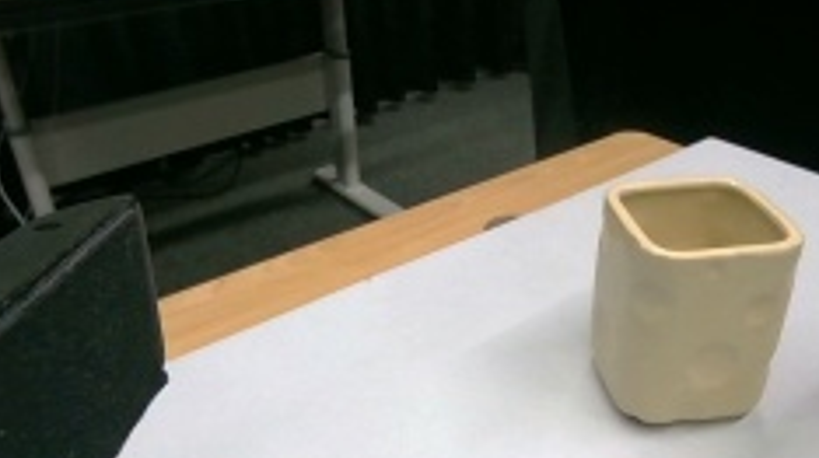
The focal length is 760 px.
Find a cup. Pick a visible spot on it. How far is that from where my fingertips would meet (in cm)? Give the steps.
Where the fingertips would meet: at (495, 226), depth ≈ 10.8 cm
Cup: at (694, 298), depth ≈ 35.4 cm
Ahead = object depth - fingertip depth = 35.4 - 10.8 = 24.6 cm
Right of the fingertips ≈ 10.4 cm
Down from the fingertips ≈ 2.3 cm
Straight-line distance = √(ahead² + right² + down²) = √(24.6² + 10.4² + 2.3²) = 26.8 cm
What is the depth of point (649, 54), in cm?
157.5
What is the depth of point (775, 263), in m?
0.351
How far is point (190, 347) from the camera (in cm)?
49.6
